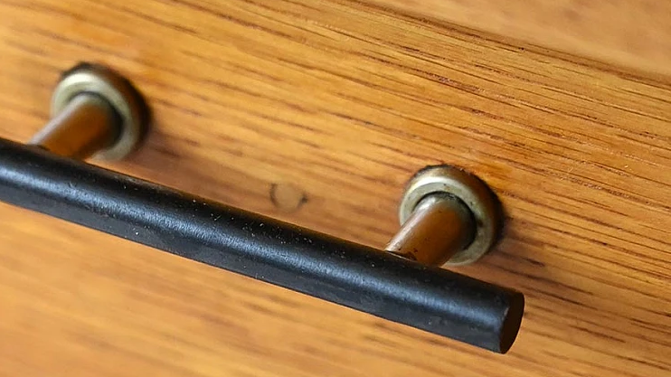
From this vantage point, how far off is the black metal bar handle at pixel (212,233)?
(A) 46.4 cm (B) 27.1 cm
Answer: (A) 46.4 cm
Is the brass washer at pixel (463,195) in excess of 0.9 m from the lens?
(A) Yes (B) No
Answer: (B) No
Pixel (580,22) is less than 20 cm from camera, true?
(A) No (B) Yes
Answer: (A) No
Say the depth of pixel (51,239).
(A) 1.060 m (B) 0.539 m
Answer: (B) 0.539 m
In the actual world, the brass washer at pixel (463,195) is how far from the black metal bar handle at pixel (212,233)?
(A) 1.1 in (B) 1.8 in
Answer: (B) 1.8 in
